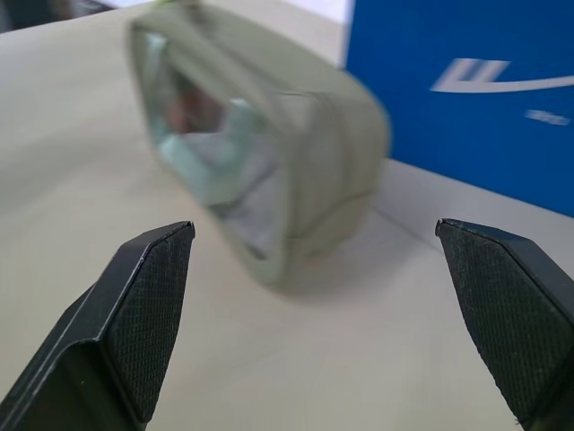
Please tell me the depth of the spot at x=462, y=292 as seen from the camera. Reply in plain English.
The spot at x=462, y=292 sits about 8.9cm away.

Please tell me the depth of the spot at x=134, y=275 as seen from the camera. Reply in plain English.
The spot at x=134, y=275 sits about 6.6cm away.

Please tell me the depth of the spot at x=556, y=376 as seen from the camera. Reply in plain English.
The spot at x=556, y=376 sits about 6.1cm away.

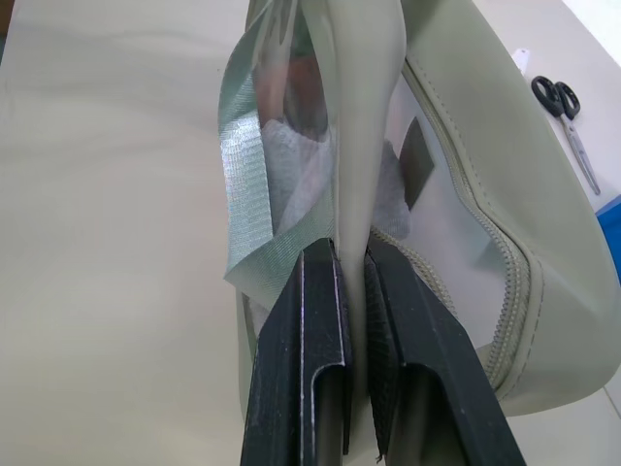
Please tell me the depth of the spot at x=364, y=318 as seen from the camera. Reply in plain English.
The spot at x=364, y=318 sits about 7.4cm away.

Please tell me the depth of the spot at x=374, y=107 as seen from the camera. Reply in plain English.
The spot at x=374, y=107 sits about 8.6cm away.

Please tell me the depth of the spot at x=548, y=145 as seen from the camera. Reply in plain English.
The spot at x=548, y=145 sits about 10.5cm away.

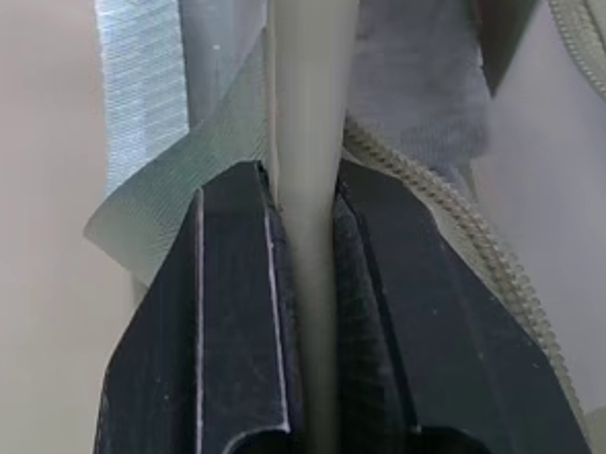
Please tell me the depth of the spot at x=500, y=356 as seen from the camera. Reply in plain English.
The spot at x=500, y=356 sits about 6.5cm away.

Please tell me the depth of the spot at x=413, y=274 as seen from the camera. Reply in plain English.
The spot at x=413, y=274 sits about 7.0cm away.

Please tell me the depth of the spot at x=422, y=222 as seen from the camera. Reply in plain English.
The spot at x=422, y=222 sits about 7.5cm away.

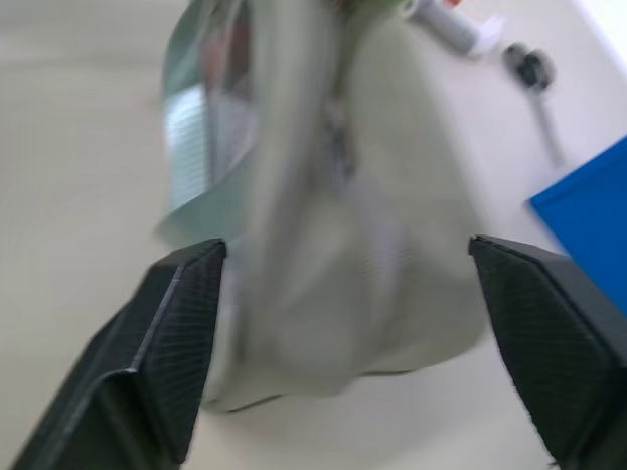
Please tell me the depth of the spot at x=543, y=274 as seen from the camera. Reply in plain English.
The spot at x=543, y=274 sits about 7.3cm away.

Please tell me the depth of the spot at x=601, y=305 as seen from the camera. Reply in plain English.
The spot at x=601, y=305 sits about 6.5cm away.

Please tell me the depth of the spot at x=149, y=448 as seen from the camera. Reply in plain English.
The spot at x=149, y=448 sits about 6.4cm away.

